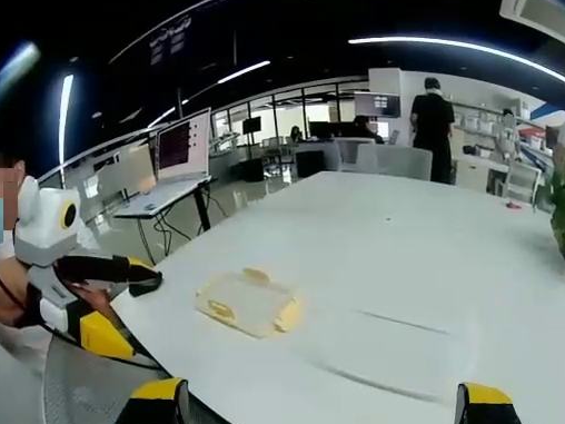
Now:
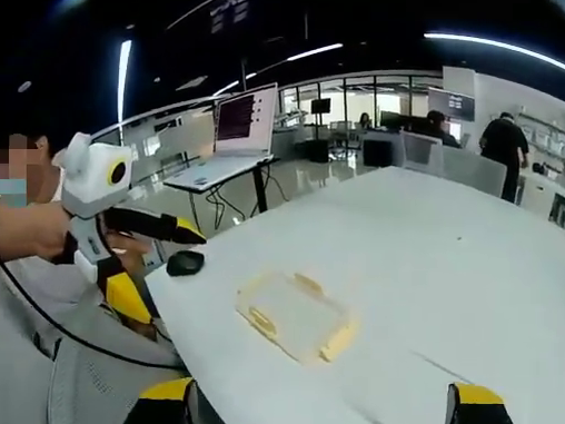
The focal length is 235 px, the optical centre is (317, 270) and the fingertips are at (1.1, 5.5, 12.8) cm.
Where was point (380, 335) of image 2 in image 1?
[326, 303]
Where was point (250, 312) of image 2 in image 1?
[210, 305]
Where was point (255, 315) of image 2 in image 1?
[214, 307]
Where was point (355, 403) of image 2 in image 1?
[314, 360]
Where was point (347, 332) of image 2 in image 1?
[296, 306]
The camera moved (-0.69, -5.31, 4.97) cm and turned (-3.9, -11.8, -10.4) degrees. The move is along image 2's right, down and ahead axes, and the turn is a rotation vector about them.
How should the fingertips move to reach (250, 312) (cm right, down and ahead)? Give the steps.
In image 1: (210, 305)
Lens distortion: small
Corrected for the turn = (210, 305) rotated by (3.9, 11.8, 10.4) degrees = (262, 273)
Disparity in y = 273 - 312 = -39 px
Pixels from centre = 273 - 270 = 3 px
Depth = (focal length × move down - pixels from centre × move ahead) / disparity = (235 × (-5.31) - 3 × 4.97) / (-39) = (-1247.85 - 14.91) / (-39) = -1262.76 / (-39) = 32.4 cm
Right of the camera ≈ -9.6 cm
Down from the camera ≈ 6.0 cm
From the fingertips = (right, down, depth) - fingertips = (-9.6, 6.0, 32.4) - (1.1, 5.5, 12.8) = (-10.7, 0.5, 19.6) cm
Between the fingers? no
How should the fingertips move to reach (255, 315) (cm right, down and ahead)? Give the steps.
In image 1: (214, 307)
Lens distortion: small
Corrected for the turn = (214, 307) rotated by (3.9, 11.8, 10.4) degrees = (265, 275)
Disparity in y = 275 - 315 = -40 px
Pixels from centre = 275 - 270 = 5 px
Depth = (focal length × move down - pixels from centre × move ahead) / disparity = (235 × (-5.31) - 5 × 4.97) / (-40) = (-1247.85 - 24.85) / (-40) = -1272.7 / (-40) = 31.8 cm
Right of the camera ≈ -8.8 cm
Down from the camera ≈ 6.4 cm
From the fingertips = (right, down, depth) - fingertips = (-8.8, 6.4, 31.8) - (1.1, 5.5, 12.8) = (-9.9, 0.9, 19.0) cm
Between the fingers? no
